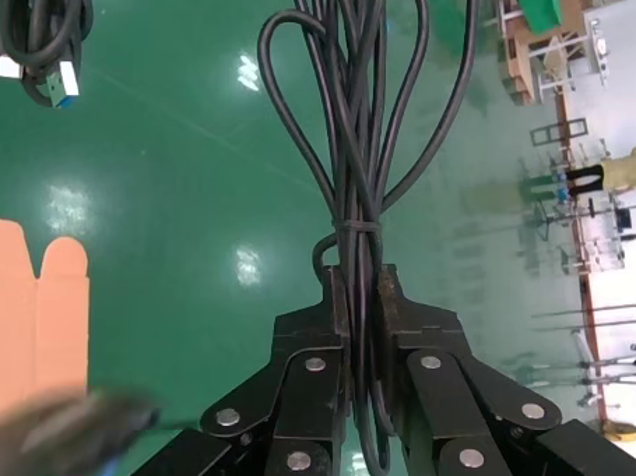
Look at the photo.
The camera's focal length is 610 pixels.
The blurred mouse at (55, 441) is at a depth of 52.9 centimetres.
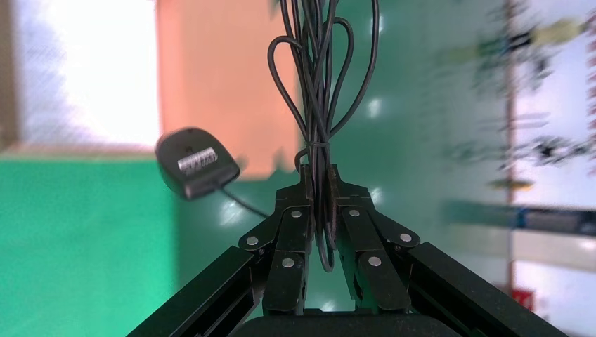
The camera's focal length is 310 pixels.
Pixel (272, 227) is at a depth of 11.0 centimetres.
